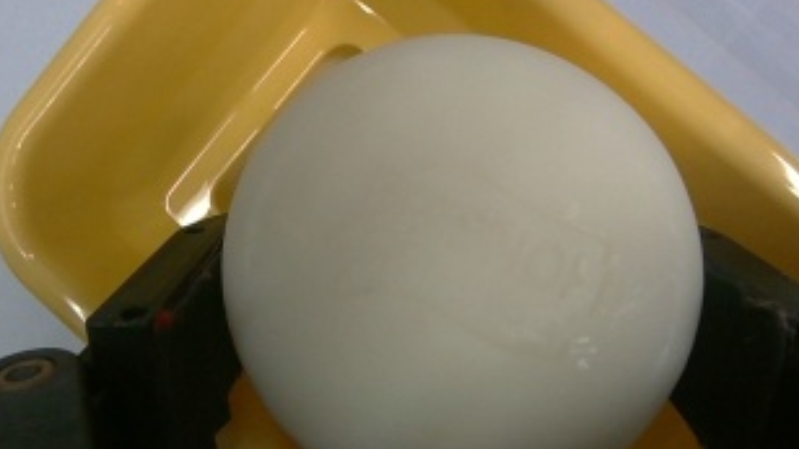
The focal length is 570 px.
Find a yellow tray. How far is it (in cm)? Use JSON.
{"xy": [245, 1], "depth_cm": 10.6}
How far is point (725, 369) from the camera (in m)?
0.074
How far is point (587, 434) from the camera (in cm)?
6.5
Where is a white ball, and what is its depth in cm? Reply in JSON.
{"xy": [463, 247], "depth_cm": 6.4}
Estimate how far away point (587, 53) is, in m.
0.083
